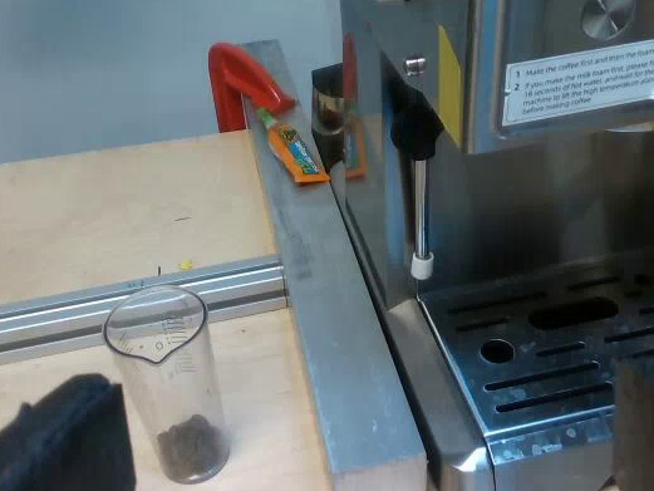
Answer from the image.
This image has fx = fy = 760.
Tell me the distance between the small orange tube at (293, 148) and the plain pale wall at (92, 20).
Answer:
72.1cm.
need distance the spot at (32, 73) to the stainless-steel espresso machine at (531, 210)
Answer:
100.2cm.
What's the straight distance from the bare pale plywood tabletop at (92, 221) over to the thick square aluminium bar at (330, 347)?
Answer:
29.9cm.
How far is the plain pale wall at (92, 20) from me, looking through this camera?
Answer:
119.3cm.
